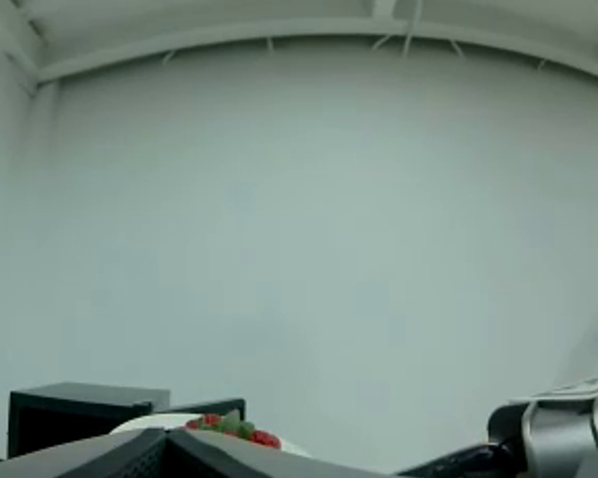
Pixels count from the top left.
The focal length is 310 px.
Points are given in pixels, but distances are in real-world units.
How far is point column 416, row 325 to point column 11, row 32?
Roughly 2.33 meters in a straight line.

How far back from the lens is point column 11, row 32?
0.98 meters or so.

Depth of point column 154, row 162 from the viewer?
Roughly 1.33 meters.

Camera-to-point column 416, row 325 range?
Roughly 1.33 meters.

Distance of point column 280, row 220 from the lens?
Depth: 1.35 meters.

